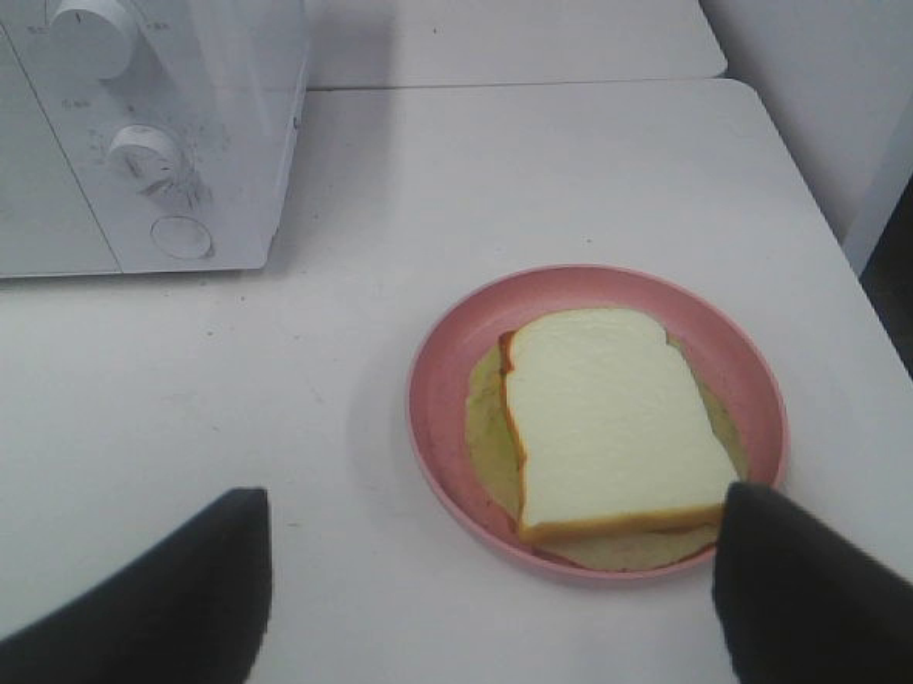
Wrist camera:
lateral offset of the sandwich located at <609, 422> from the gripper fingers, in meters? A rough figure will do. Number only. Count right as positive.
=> 0.06
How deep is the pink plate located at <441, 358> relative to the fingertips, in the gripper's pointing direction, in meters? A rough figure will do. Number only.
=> 0.32
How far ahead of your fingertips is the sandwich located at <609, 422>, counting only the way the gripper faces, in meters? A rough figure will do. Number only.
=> 0.25
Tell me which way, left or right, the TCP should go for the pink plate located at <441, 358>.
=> left
